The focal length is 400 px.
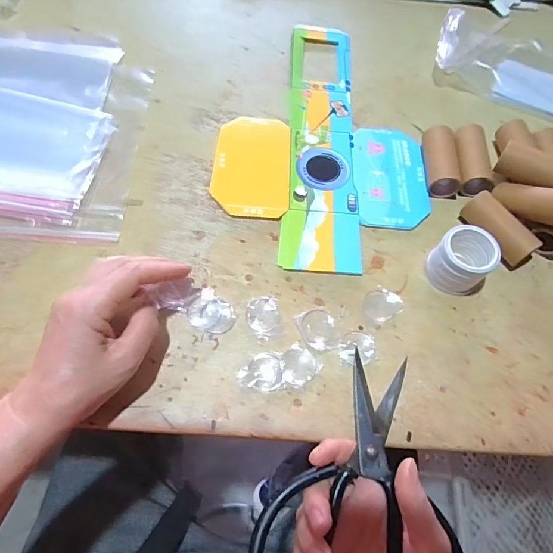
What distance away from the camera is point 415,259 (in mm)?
388

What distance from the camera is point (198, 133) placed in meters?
0.44

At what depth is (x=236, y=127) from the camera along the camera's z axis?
443mm

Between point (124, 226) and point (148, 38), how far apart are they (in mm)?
279

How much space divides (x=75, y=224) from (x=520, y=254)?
418mm

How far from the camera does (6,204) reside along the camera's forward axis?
38.6 centimetres

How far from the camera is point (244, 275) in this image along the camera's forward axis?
14.52 inches

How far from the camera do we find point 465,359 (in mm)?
347

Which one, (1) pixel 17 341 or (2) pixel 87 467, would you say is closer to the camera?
(1) pixel 17 341

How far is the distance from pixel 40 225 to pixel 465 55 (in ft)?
1.79

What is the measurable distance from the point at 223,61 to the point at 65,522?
1.853 feet

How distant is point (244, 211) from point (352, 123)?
174 millimetres

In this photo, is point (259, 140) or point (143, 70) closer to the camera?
point (259, 140)

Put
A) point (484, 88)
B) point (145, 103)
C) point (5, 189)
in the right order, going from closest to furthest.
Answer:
point (5, 189) → point (145, 103) → point (484, 88)

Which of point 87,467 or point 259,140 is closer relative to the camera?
point 259,140

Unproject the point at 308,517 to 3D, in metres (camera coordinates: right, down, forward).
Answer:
(0.021, 0.154, 0.257)

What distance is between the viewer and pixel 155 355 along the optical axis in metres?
0.33

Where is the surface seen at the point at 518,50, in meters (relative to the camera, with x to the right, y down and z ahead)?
(0.323, -0.301, 0.538)

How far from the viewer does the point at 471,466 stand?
70.9cm

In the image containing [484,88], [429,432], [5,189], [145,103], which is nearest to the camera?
[429,432]

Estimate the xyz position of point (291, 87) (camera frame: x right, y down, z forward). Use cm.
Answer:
(1.8, -22.5, 48.1)

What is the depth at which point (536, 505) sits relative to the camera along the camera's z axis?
0.77 meters

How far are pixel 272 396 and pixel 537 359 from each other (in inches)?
9.13
